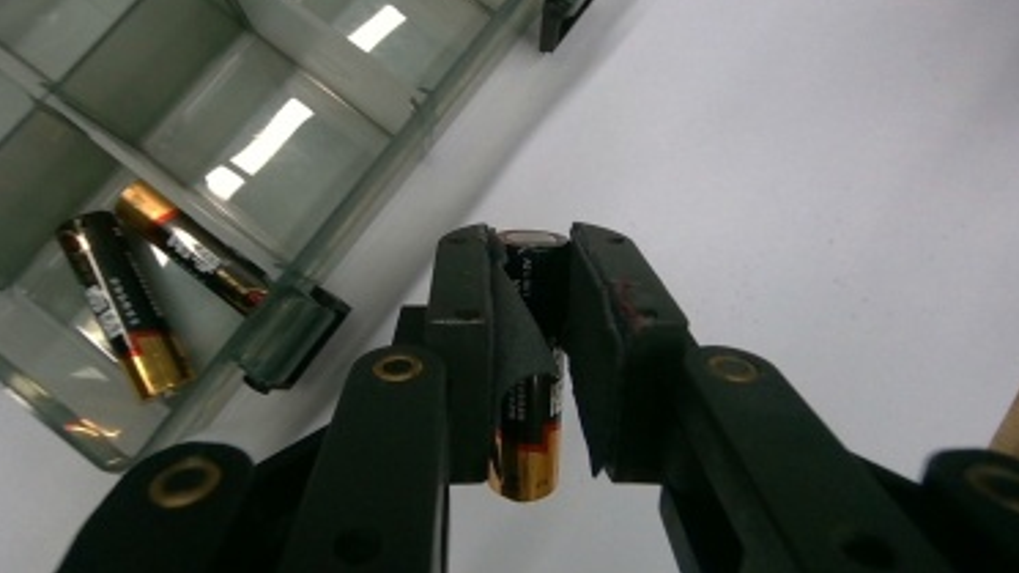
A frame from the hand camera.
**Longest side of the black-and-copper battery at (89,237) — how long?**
49mm

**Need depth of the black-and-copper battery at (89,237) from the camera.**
145mm

